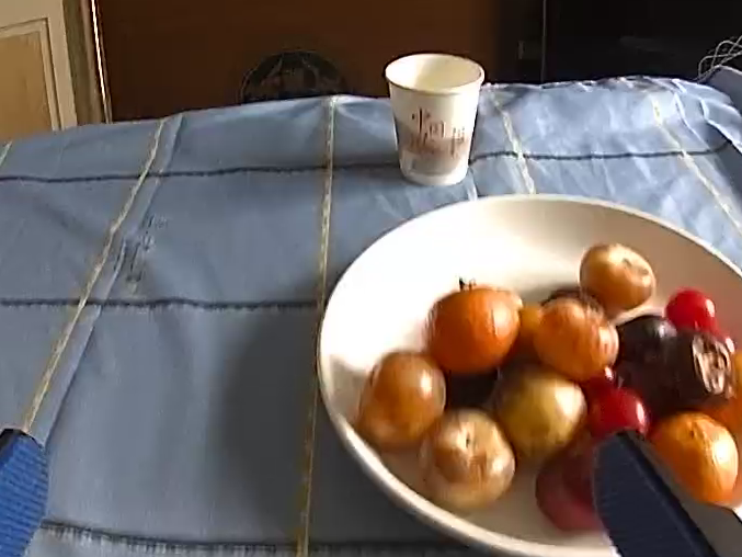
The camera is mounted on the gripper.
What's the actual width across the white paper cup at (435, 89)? Looks like 5.9cm.
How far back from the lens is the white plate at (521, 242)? Its depth is about 42.0cm.
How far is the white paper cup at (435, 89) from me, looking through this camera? Maybe 50.8cm.
